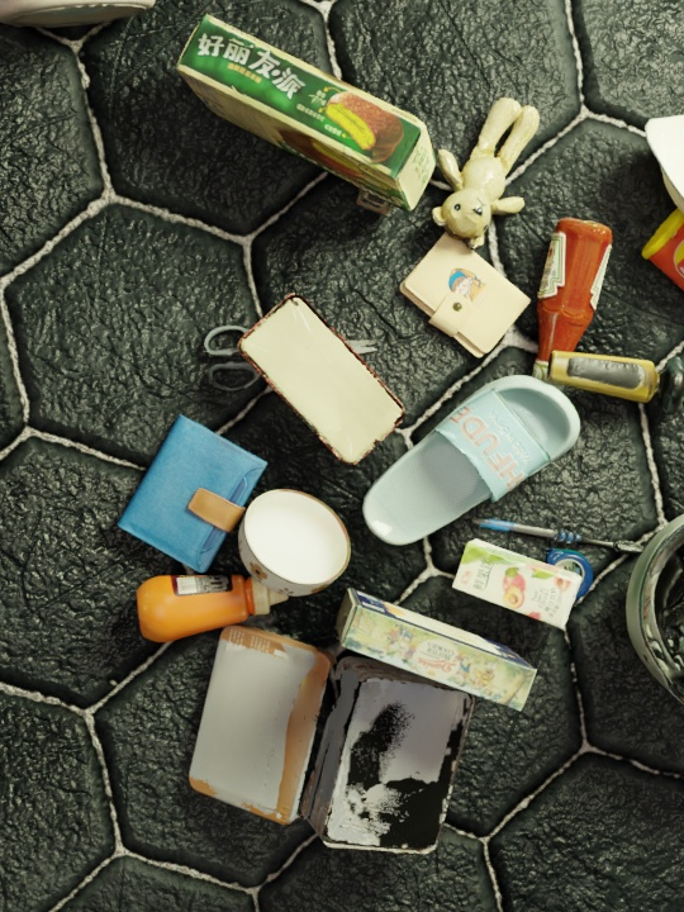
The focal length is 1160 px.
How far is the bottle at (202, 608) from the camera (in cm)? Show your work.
Edges: (141, 634), (285, 595)
True size parallel to the image plane ≈ 15.1 cm
Size in pixels = √((285 − 141)² + (634 − 595)²) = 149 px
Distance = focal length × true size ÷ size in pixels = 1160 × 15.1 ÷ 149 = 117.6 cm
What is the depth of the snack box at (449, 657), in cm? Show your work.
Edges: (337, 614), (531, 687)
True size parallel to the image plane ≈ 20.3 cm
Size in pixels = √((531 − 337)² + (687 − 614)²) = 207 px
Distance = focal length × true size ÷ size in pixels = 1160 × 20.3 ÷ 207 = 113.8 cm
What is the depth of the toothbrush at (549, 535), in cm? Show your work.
Edges: (472, 522), (642, 550)
True size parallel to the image plane ≈ 18.2 cm
Size in pixels = √((642 − 472)² + (550 − 522)²) = 172 px
Distance = focal length × true size ÷ size in pixels = 1160 × 18.2 ÷ 172 = 122.7 cm
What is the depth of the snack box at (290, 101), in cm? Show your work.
Edges: (179, 57), (430, 181)
True size parallel to the image plane ≈ 26.9 cm
Size in pixels = √((430 − 179)² + (181 − 57)²) = 280 px
Distance = focal length × true size ÷ size in pixels = 1160 × 26.9 ÷ 280 = 111.4 cm
